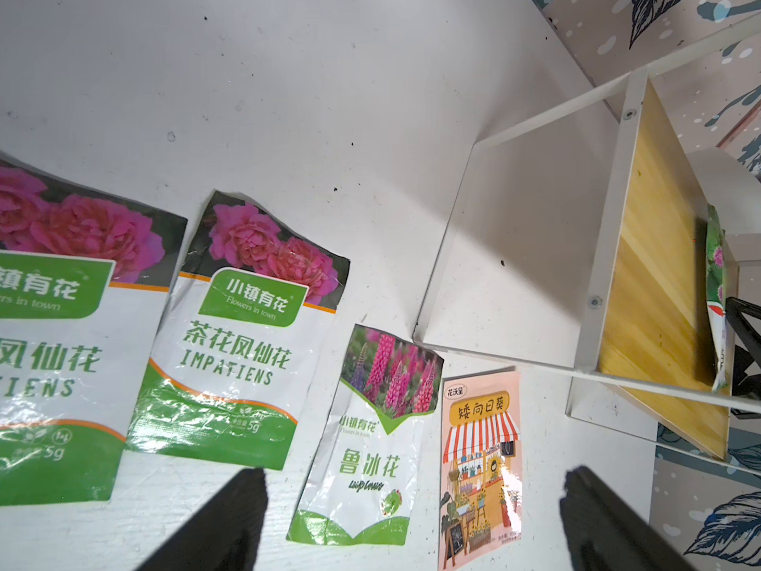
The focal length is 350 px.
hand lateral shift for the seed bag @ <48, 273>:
Left 18.1 centimetres.
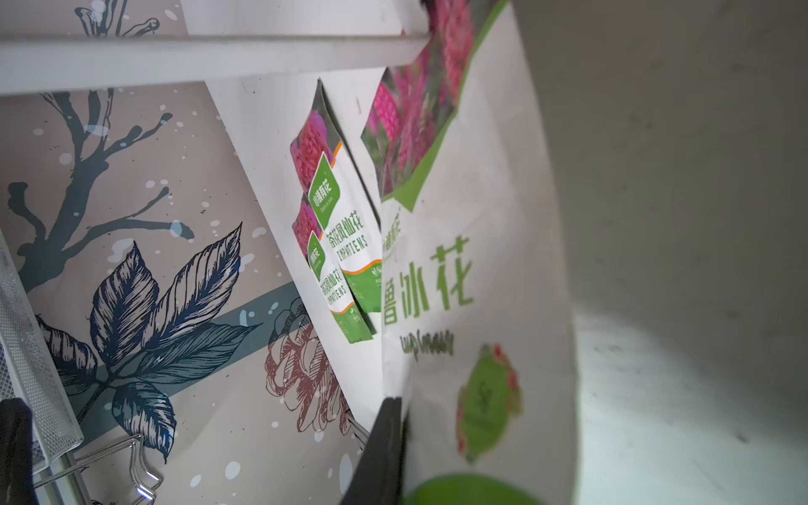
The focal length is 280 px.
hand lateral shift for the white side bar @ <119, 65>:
Left 5.8 centimetres.
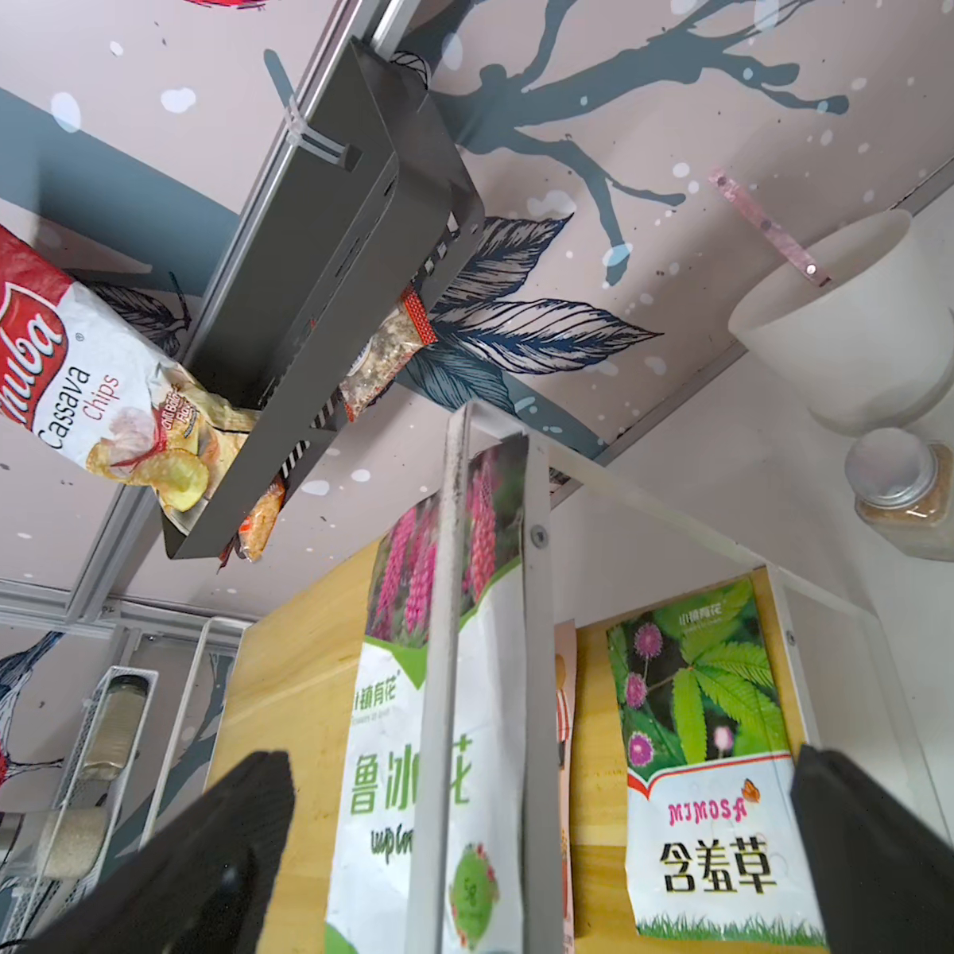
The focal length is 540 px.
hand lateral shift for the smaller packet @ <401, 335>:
Left 8.9 centimetres.
